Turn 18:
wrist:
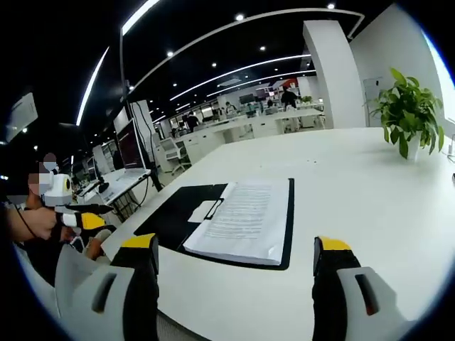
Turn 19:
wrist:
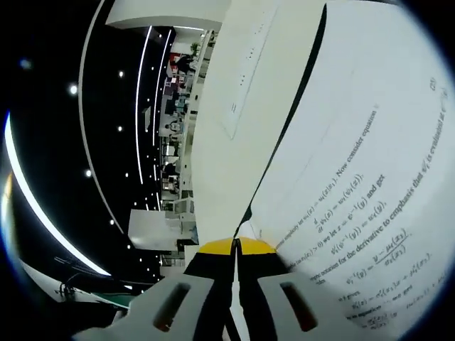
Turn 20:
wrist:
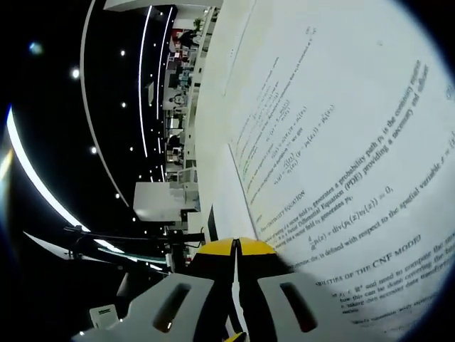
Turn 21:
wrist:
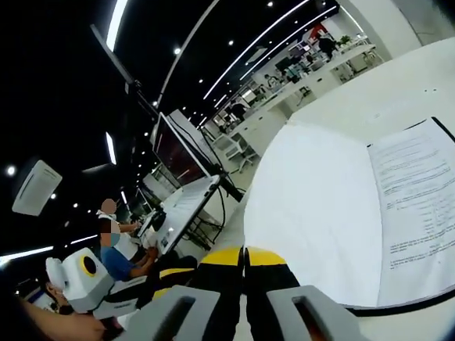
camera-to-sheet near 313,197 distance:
30 cm.
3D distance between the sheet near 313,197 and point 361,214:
13 cm.
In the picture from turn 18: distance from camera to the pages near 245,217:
35 cm.
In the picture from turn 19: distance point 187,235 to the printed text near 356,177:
419 cm.
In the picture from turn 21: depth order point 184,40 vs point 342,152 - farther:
Point 184,40.
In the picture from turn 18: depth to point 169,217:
46 cm.
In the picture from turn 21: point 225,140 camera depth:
323 cm.
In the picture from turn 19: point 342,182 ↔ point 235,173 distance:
17 cm.
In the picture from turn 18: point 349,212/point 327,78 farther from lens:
Point 327,78.
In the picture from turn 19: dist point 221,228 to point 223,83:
34 cm.
